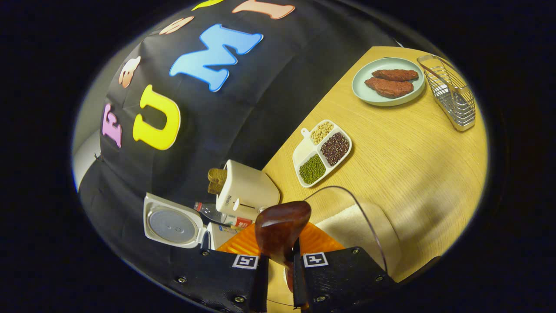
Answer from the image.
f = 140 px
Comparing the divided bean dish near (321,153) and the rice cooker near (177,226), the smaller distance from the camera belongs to the divided bean dish.
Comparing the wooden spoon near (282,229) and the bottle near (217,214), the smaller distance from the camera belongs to the wooden spoon.
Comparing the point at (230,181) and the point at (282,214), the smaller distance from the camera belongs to the point at (282,214).
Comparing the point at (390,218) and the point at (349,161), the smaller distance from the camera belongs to the point at (390,218).
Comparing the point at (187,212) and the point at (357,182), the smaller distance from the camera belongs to the point at (357,182).
